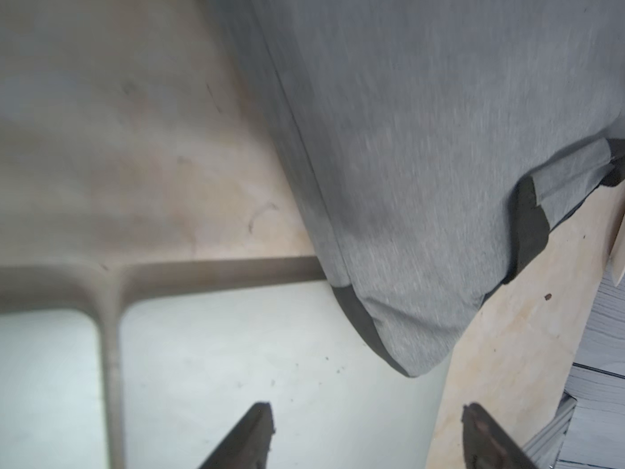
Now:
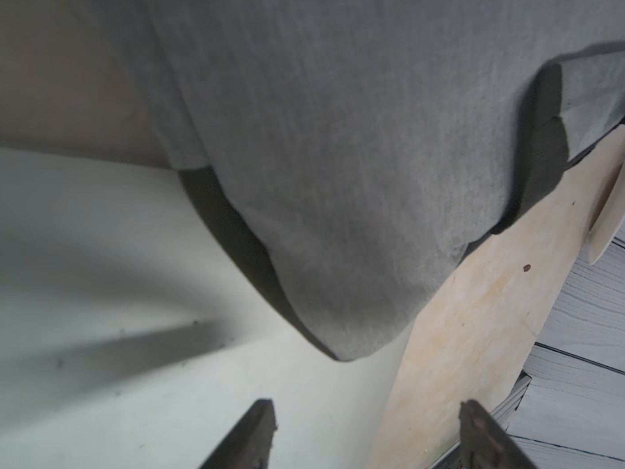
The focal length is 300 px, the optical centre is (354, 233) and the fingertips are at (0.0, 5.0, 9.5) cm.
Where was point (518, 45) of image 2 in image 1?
[499, 177]
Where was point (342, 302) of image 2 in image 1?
[410, 342]
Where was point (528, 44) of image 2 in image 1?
[506, 174]
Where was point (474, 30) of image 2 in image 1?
[469, 183]
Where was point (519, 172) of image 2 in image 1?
[514, 243]
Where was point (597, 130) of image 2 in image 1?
[580, 195]
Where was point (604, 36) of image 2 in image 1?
[566, 142]
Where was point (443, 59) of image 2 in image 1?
[454, 203]
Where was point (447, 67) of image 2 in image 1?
[457, 205]
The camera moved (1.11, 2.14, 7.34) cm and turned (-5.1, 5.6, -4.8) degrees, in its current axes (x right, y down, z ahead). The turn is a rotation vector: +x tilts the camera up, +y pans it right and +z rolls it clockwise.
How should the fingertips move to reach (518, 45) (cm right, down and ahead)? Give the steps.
Same point in image 1: (499, 177)
Lens distortion: small
Corrected for the turn = (499, 177) rotated by (5.1, -5.6, 4.8) degrees = (472, 163)
Disparity in y = 163 - 45 = 118 px
Pixels from centre = 163 - 233 = -70 px
Depth = (focal length * move down - pixels from centre * move ahead) / disparity = (300 * 2.14 - (-70) * 7.34) / 118 = (642 - (-513.8)) / 118 = 1155.8 / 118 = 9.8 cm
Right of the camera ≈ 5.4 cm
Down from the camera ≈ -5.8 cm
Offset = (right, down, depth) - fingertips = (5.4, -5.8, 9.8) - (0.0, 5.0, 9.5) = (5.4, -10.8, 0.3) cm
Between the fingers? no
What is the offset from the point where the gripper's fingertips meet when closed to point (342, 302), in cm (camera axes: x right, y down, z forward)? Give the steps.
Same point in image 1: (410, 342)
Lens distortion: small, but non-square pixels can throw off triangulation
Depth ≈ 10.1 cm
Right of the camera = (x - centre x) * depth / focal length = (342 - 354) * 10.1 / 300 = -0.4 cm
Down from the camera = (y - centre y) * depth / focal length = (302 - 233) * 10.1 / 300 = 2.3 cm
Offset = (right, down, depth) - fingertips = (-0.4, 2.3, 10.1) - (0.0, 5.0, 9.5) = (-0.4, -2.7, 0.6) cm
Between the fingers? no
